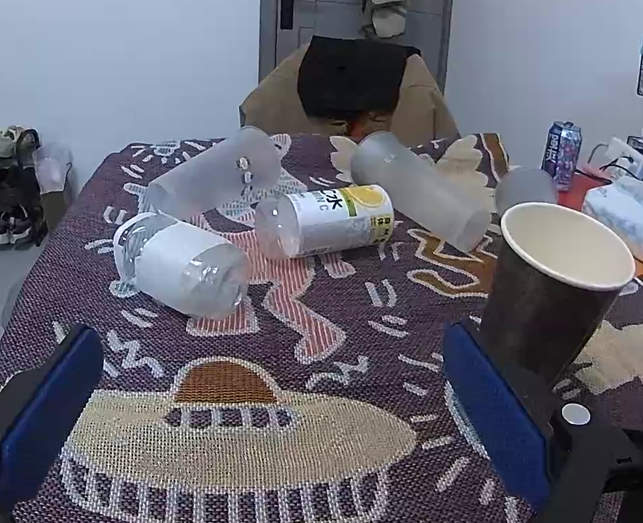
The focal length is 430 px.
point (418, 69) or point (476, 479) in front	point (476, 479)
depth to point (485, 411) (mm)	92
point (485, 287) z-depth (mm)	410
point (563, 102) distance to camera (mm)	1173
